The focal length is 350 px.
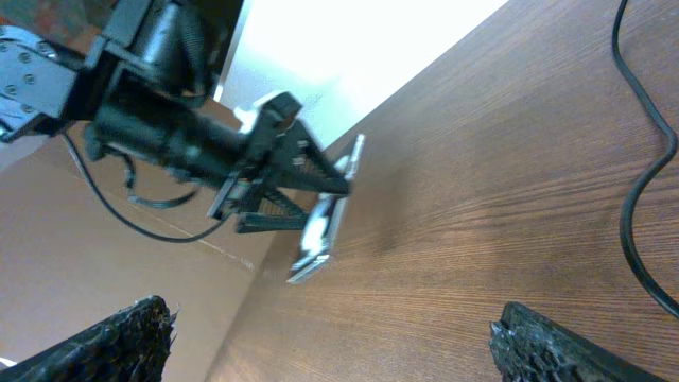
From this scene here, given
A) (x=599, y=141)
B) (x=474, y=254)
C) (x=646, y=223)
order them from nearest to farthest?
(x=646, y=223), (x=599, y=141), (x=474, y=254)

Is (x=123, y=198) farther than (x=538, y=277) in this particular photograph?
Yes

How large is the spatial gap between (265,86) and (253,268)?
0.522 metres

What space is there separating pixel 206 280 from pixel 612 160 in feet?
3.056

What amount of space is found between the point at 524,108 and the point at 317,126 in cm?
71.7

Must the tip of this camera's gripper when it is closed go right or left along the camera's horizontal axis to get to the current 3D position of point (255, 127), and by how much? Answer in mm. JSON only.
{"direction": "left", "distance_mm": 66}

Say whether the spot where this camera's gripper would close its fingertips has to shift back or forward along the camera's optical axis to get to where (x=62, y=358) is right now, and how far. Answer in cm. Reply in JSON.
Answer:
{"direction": "back", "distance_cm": 3.4}

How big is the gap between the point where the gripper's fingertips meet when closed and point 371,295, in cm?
34.6

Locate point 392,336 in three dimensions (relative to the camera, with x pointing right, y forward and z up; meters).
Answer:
(0.057, 0.351, -0.150)

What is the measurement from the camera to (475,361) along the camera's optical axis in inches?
10.10

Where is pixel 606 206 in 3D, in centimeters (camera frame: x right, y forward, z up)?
(18.4, 23.3, -1.1)

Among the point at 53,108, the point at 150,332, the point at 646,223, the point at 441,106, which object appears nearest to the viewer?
the point at 150,332

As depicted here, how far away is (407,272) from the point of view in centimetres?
38.8

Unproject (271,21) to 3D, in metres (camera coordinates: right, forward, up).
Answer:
(-0.144, 0.754, 0.370)

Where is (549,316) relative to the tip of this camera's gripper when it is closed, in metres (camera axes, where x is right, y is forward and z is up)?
(0.141, 0.132, -0.049)

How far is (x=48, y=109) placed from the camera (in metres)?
0.235

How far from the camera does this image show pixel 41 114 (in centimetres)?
24.2

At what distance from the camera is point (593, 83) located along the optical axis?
0.986 feet

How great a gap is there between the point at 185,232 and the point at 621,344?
0.958 meters

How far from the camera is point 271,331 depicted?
0.655 meters

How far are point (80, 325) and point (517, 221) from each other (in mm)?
953

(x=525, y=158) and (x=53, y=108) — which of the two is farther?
(x=525, y=158)

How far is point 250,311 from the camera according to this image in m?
0.843

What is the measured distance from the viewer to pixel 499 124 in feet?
1.271

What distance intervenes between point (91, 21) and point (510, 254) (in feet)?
4.162

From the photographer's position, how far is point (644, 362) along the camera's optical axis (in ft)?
0.574
